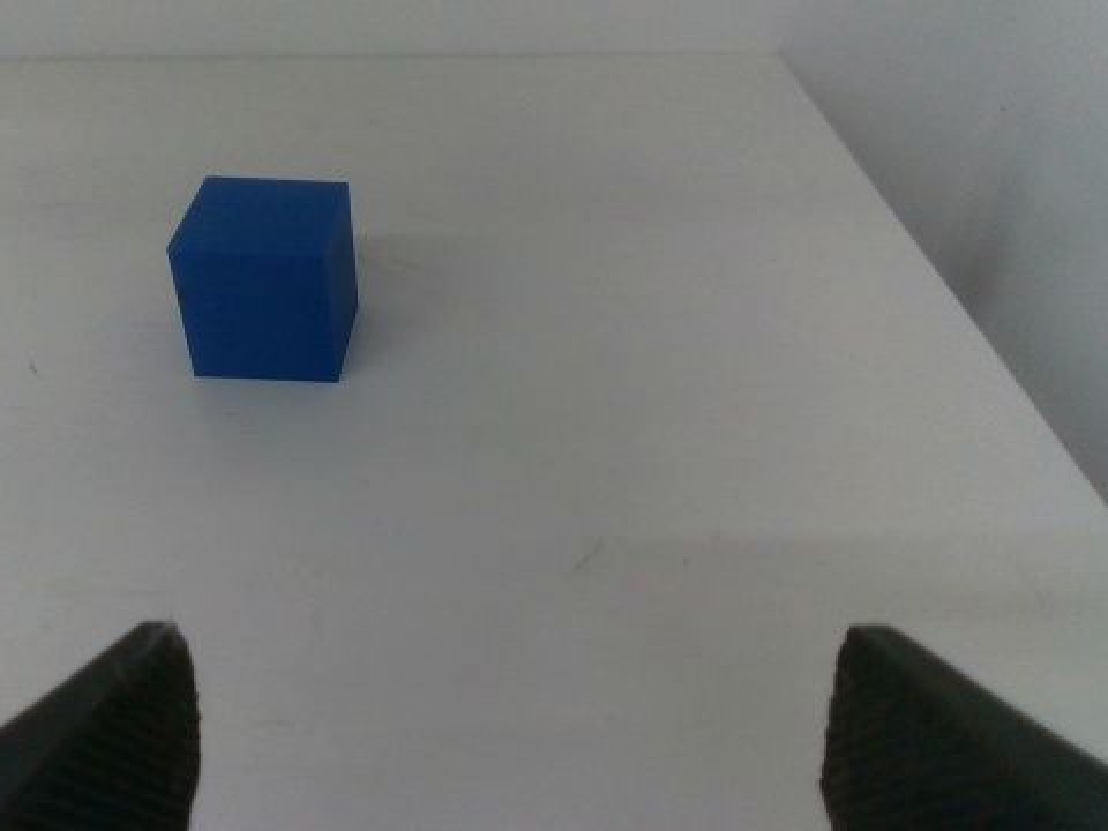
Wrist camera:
How wide is the blue cube, for grasping purposes?
0.065m
From this vantage point, how far off is the blue cube?
0.340m
